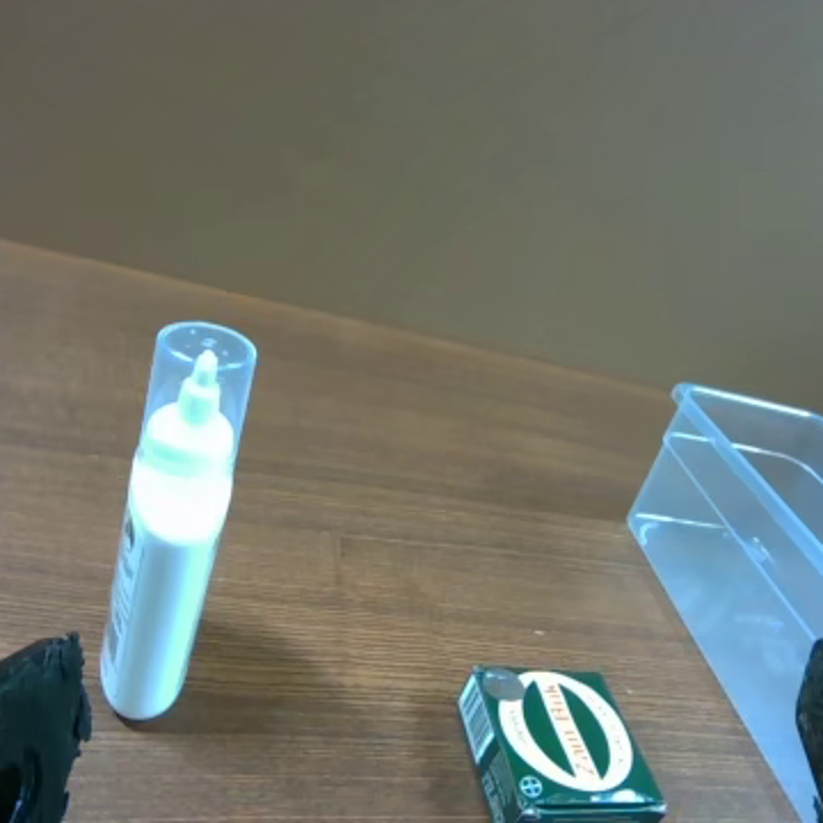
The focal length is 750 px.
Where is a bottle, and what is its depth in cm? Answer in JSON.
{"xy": [179, 499], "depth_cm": 21.9}
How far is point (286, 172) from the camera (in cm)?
55.0
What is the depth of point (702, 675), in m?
0.382
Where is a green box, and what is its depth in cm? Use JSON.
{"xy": [549, 741], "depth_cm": 28.1}
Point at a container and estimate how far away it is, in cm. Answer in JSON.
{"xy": [803, 552], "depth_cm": 34.4}
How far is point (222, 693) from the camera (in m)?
0.283
